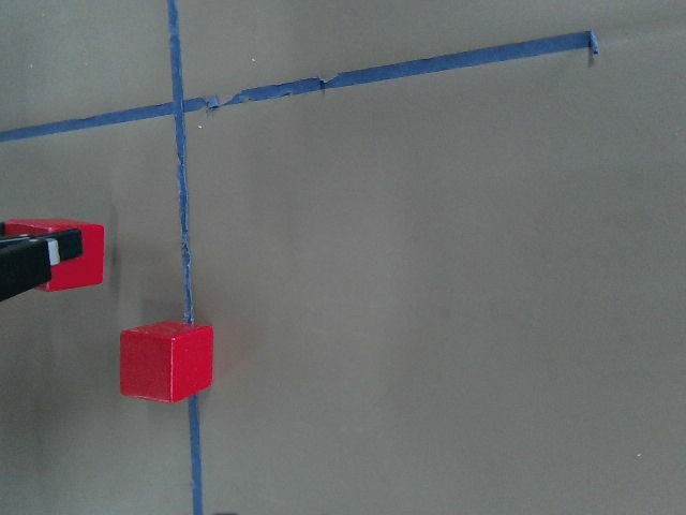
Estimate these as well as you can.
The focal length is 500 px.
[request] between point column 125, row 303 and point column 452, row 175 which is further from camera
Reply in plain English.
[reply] That's point column 125, row 303.
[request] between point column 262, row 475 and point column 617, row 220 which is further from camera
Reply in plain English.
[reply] That's point column 262, row 475.
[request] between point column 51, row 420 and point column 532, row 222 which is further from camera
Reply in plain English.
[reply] That's point column 51, row 420.
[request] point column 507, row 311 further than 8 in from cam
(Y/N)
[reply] Y.
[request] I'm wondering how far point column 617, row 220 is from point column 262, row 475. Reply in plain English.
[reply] Around 12.6 in, point to point.
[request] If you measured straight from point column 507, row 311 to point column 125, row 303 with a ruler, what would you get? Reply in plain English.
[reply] About 12.5 in, straight-line.
